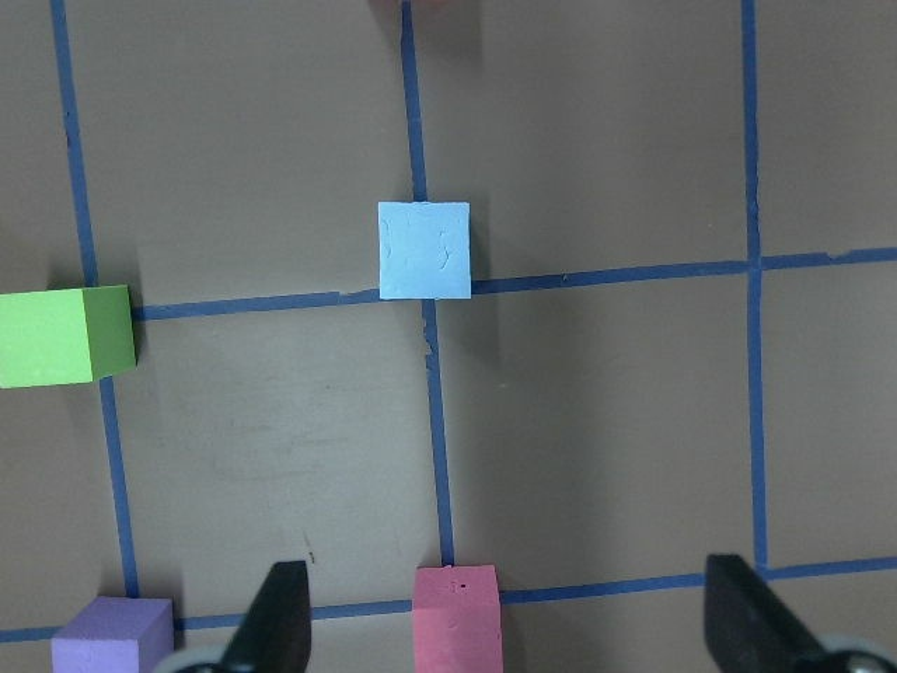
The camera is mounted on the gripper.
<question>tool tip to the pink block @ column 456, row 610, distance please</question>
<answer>The pink block @ column 456, row 610 is 12 inches away.</answer>
